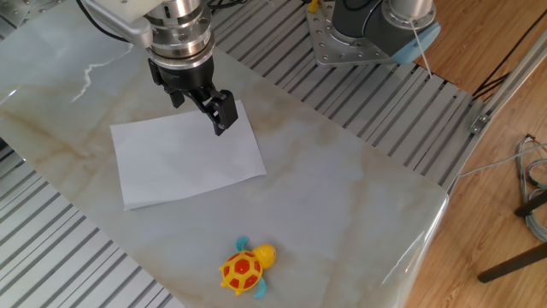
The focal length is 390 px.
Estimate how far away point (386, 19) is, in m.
0.845
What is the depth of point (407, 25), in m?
0.824
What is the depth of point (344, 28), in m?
0.982
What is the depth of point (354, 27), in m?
0.957
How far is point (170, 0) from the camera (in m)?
0.413
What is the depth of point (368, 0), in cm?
89.4
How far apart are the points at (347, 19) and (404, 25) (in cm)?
16.8
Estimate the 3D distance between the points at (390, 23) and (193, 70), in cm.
51.4
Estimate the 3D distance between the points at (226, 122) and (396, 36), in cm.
48.7
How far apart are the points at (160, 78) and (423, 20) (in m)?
0.552
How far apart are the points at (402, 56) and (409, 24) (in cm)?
7.7
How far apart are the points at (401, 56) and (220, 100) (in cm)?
51.2
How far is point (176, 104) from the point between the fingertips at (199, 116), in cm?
4.4
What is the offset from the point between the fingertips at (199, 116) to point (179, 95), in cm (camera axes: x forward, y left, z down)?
-0.3, 3.2, -3.5
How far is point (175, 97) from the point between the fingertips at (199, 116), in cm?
4.8
